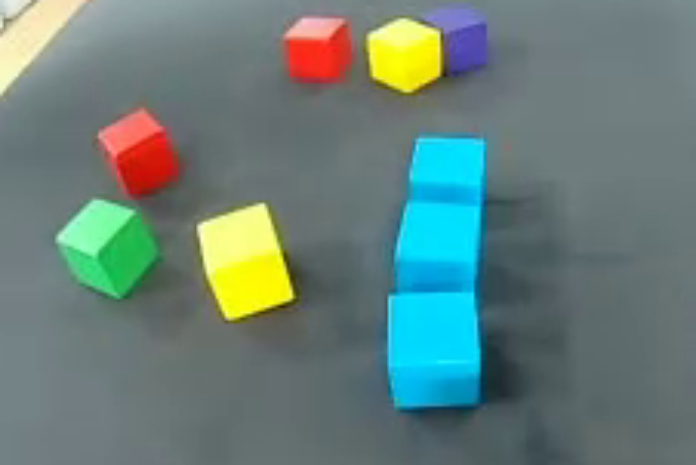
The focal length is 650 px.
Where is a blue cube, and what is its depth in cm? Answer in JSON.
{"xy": [435, 324], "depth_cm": 21.7}
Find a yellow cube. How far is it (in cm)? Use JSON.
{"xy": [244, 260], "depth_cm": 23.9}
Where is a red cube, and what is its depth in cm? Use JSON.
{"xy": [140, 152], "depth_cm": 29.9}
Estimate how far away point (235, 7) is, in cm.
45.8
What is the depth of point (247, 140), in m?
0.339
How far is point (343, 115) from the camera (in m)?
0.349
